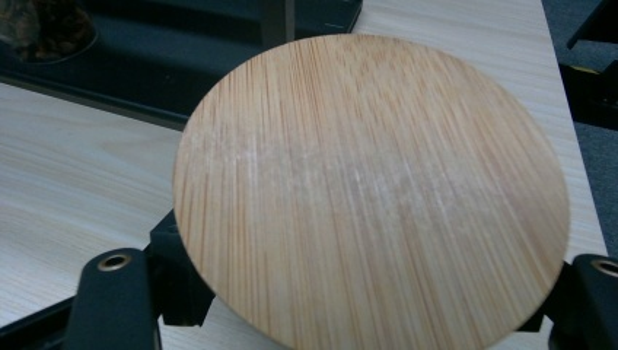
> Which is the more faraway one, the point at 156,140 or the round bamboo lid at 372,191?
Probably the point at 156,140.
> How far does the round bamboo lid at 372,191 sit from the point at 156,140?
Just about 18.1cm.
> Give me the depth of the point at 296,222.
Somewhere near 6.4cm.
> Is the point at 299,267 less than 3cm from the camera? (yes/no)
no
